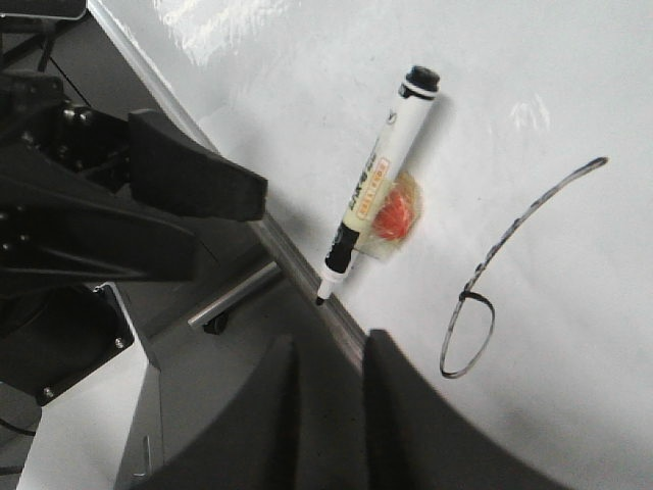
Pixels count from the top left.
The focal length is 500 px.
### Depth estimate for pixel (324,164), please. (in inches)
12.0

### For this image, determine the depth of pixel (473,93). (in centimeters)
22.2

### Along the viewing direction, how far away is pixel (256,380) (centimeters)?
9.0

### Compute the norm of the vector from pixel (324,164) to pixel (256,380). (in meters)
0.226

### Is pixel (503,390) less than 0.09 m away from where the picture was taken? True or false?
false

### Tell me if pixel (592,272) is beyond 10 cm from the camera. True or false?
true

